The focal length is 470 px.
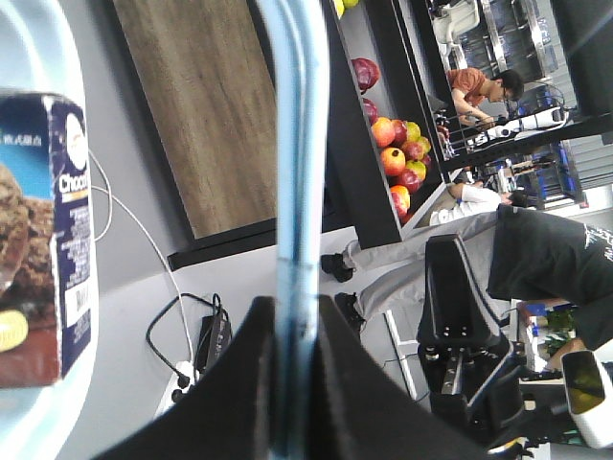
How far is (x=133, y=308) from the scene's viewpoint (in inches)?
50.77

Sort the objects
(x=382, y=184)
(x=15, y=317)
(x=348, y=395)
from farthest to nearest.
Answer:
(x=382, y=184)
(x=15, y=317)
(x=348, y=395)

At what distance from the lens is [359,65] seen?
1158mm

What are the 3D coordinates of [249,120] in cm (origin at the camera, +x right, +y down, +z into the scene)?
(-11.7, -22.9, 122.5)

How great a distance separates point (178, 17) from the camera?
124.2 centimetres

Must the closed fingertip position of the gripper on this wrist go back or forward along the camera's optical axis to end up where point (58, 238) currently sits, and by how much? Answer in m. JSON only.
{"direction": "forward", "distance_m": 0.080}

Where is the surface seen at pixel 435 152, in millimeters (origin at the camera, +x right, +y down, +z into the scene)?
(481, -190, 1620)

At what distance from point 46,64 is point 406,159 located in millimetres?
1268

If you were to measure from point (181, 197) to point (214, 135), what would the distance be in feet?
0.74

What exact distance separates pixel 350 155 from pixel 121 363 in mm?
782

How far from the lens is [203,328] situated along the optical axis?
150.2 centimetres

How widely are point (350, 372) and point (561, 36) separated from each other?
1785 millimetres

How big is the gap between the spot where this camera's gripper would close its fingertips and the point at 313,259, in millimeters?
31

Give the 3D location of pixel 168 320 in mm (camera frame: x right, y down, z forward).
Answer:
(-370, 328, 1383)

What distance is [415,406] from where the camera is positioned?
0.245 ft

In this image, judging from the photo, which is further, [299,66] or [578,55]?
[578,55]

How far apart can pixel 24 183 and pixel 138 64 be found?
1.26 metres

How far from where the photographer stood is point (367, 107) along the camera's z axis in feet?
3.59

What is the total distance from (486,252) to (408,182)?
0.92m

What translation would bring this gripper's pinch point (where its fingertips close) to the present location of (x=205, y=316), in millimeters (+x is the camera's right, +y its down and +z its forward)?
(-288, 319, 1404)

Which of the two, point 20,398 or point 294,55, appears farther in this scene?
point 20,398

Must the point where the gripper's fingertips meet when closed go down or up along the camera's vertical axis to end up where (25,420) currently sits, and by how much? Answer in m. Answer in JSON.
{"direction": "down", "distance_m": 0.064}

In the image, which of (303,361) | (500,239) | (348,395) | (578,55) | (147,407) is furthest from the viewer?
(500,239)

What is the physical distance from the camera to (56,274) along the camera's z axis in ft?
0.66

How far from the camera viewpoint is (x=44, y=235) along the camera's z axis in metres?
0.20

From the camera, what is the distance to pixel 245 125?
48.51 inches

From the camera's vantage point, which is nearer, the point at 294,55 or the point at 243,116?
the point at 294,55
